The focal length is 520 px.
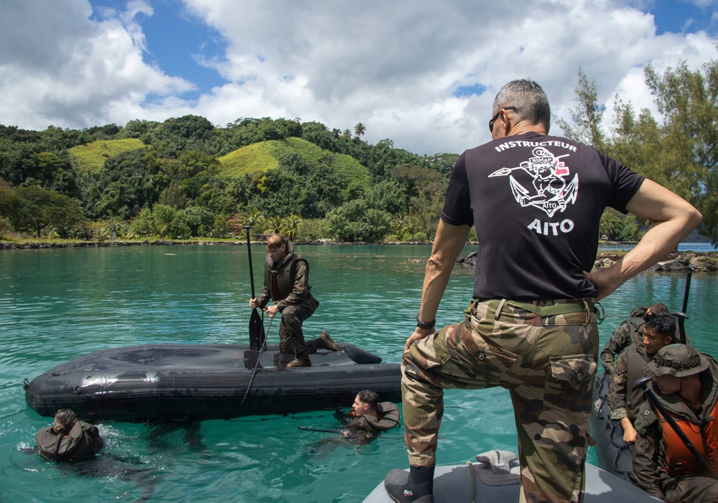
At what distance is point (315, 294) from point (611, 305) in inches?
403

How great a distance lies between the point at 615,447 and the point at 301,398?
3.53 metres

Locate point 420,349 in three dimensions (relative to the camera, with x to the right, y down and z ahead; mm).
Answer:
(300, 479, 2541)

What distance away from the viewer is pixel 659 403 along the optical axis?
3557mm

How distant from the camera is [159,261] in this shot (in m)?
36.1

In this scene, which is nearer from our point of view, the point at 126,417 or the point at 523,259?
the point at 523,259

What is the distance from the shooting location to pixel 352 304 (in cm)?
1662

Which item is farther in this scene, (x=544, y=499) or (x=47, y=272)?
(x=47, y=272)

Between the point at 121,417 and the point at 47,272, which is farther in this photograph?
the point at 47,272

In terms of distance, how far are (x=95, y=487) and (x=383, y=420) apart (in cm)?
300

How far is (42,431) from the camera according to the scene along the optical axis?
530 centimetres

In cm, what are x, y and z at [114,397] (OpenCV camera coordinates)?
(-281, 167, 597)

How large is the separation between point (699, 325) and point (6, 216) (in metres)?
66.9

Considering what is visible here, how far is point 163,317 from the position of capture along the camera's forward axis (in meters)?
13.9

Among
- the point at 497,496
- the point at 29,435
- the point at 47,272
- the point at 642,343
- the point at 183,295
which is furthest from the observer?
the point at 47,272

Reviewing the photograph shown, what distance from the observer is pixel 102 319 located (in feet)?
44.2

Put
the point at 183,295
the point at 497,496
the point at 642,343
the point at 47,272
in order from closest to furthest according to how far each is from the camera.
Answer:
the point at 497,496, the point at 642,343, the point at 183,295, the point at 47,272

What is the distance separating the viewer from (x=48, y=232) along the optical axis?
213 ft

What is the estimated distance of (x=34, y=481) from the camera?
4.92 metres

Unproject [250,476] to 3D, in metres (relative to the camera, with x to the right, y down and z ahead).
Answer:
(-1.06, 2.19, 5.06)

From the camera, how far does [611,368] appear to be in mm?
5219

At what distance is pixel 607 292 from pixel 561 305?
0.30 m

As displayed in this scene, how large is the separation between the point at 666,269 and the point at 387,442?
29.8 metres
